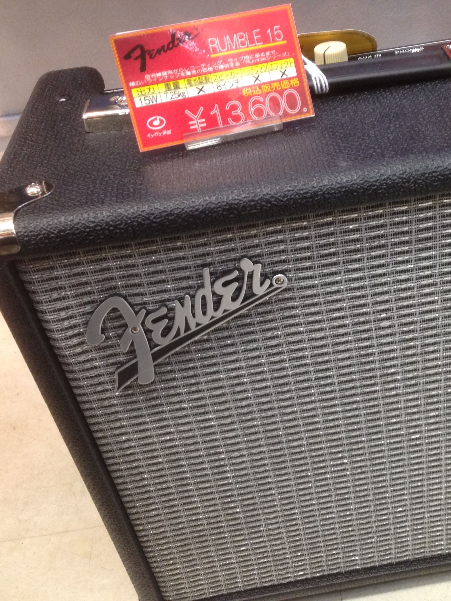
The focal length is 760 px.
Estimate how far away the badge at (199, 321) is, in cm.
43.9
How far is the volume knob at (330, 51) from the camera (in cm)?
52.8
